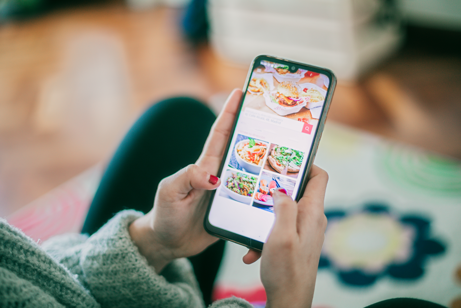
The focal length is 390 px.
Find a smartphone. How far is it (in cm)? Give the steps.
Location: (268, 146)
Opposite edges: (231, 240), (303, 63)
Span in the image = √((303 − 231)² + (240 − 63)²) = 191 px
Real span ≈ 15.0 cm
Depth = focal length × real span / span in the image = 390 × 15.0 / 191 = 30.6 cm
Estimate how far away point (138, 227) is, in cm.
29.9
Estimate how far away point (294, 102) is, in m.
0.310
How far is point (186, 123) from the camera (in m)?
0.379
